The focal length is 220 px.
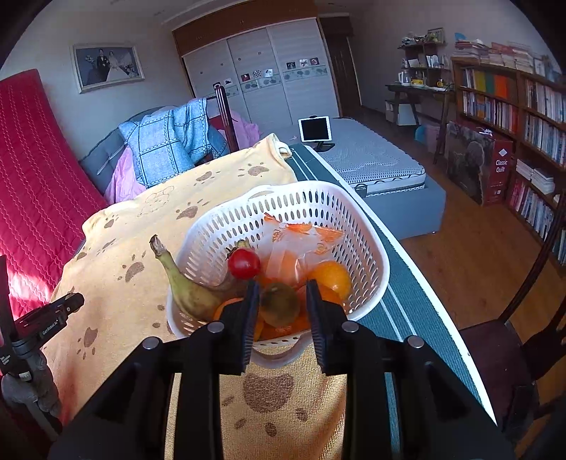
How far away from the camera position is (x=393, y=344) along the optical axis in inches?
2.78

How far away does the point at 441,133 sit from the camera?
1.568 m

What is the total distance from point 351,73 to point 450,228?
4799 mm

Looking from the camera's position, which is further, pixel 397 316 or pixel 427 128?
pixel 427 128

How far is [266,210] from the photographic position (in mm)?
242

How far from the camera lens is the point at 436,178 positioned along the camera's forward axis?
1.517m

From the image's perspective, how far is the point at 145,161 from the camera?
0.660 meters

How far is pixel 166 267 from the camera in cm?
14.9

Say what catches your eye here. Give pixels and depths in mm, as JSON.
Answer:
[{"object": "basket", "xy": [354, 226], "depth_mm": 182}, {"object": "brown fruit", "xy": [279, 308], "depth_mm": 125}, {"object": "plastic bag", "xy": [294, 248], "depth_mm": 183}, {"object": "banana", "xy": [184, 283], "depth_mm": 150}, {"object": "oranges", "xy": [331, 278], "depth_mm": 170}]

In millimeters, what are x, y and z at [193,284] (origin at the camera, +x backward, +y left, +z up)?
(-155, 67, -40)

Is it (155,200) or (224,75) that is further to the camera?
(224,75)

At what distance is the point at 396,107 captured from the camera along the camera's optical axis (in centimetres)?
241.0

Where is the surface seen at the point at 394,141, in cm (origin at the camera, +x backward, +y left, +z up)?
(-235.9, -148.1, 117.4)

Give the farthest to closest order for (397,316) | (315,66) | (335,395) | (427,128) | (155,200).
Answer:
(315,66)
(427,128)
(155,200)
(397,316)
(335,395)

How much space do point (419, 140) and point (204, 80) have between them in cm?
348.9

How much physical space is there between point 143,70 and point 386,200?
10.017 feet

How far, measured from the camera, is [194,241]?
0.212 m

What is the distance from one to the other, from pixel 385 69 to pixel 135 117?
3.753 meters
